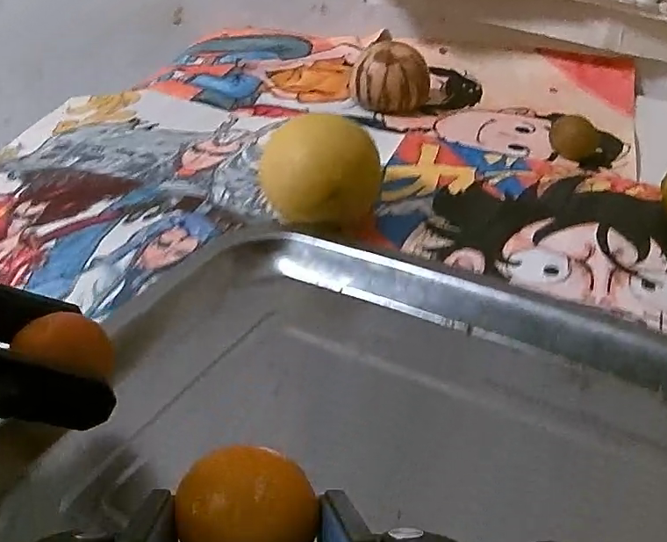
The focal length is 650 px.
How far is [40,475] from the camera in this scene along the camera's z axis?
0.199 metres

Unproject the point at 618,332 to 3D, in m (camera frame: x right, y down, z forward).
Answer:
(0.105, 0.020, 0.225)

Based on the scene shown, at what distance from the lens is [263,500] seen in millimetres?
128

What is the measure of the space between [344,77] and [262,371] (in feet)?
1.002

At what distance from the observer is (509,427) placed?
8.23 inches

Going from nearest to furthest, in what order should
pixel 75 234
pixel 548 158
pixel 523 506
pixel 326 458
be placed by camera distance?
pixel 523 506, pixel 326 458, pixel 75 234, pixel 548 158

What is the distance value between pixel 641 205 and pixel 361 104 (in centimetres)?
19.1

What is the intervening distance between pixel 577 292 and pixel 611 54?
0.897 feet

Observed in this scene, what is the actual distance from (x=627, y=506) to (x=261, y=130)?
12.39 inches

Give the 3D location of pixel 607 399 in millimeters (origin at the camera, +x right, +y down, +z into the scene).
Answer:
(98, 42, 215)

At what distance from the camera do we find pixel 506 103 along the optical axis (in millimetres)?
440

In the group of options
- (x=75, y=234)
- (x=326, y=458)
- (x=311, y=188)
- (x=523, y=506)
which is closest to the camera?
(x=523, y=506)

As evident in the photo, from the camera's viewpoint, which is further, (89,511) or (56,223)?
(56,223)

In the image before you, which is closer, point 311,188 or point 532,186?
point 311,188

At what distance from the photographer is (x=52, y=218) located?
325 millimetres

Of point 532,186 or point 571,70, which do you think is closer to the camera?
point 532,186

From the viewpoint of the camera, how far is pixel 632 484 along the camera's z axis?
0.185 meters

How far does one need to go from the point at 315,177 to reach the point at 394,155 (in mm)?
95

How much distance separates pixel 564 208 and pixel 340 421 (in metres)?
0.177

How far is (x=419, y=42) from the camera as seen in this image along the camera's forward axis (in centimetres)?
51.1

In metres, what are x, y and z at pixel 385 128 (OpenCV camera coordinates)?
(0.034, -0.090, 0.410)

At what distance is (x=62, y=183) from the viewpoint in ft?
1.157

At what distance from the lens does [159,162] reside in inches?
15.04
